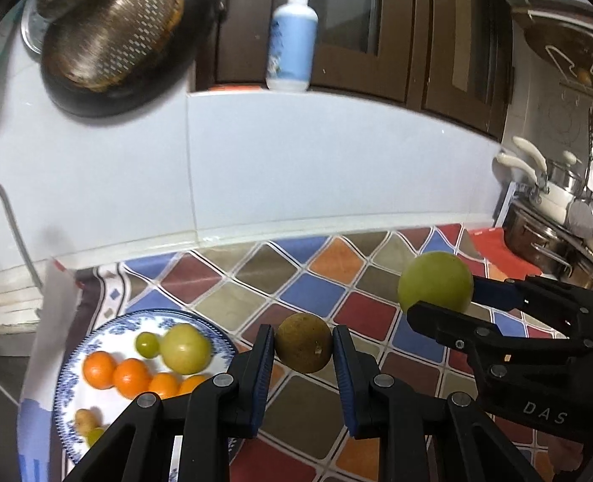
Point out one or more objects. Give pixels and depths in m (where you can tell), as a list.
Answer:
- blue-patterned plate (66,385)
- brownish round fruit (303,343): 0.104 m
- pale green fruit (186,348): 0.202 m

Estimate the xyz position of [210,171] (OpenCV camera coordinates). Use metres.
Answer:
(-0.110, -0.091, 0.316)

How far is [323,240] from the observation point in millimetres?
388

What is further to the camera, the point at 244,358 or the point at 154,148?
the point at 154,148

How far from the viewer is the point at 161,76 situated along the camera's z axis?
216mm

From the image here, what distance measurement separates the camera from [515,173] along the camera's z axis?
51.5 cm

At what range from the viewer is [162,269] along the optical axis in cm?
32.0

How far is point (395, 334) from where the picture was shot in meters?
0.282

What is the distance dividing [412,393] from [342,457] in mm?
163

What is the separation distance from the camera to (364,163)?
38.2 centimetres

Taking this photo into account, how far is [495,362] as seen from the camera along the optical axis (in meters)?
0.076

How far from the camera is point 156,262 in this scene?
0.315 metres

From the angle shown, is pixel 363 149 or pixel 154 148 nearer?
pixel 154 148

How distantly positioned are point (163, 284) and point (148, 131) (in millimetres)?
207

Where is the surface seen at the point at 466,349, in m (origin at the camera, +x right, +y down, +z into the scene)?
(0.082, 0.050, 0.097)

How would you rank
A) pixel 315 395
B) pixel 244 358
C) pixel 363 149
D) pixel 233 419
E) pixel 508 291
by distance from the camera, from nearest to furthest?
pixel 233 419, pixel 244 358, pixel 508 291, pixel 315 395, pixel 363 149

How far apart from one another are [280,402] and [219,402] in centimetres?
17.2

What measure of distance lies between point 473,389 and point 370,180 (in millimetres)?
335
